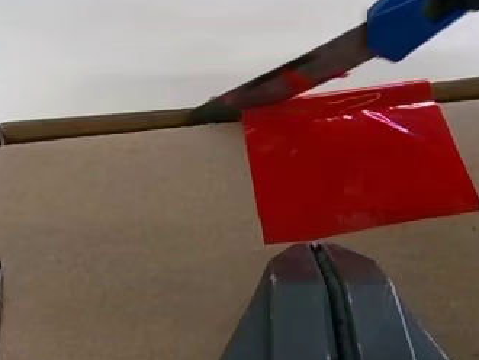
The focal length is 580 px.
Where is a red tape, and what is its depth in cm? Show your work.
Pixel: (343, 161)
Opposite edges: (253, 178), (453, 142)
Span in the image = √((453 − 253)² + (178 − 142)²) = 203 px
Actual span ≈ 4.5 cm
Depth = focal length × actual span / span in the image = 580 × 4.5 / 203 = 12.9 cm
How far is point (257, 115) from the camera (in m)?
0.128
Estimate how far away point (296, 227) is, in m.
0.111
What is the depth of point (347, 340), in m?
0.067
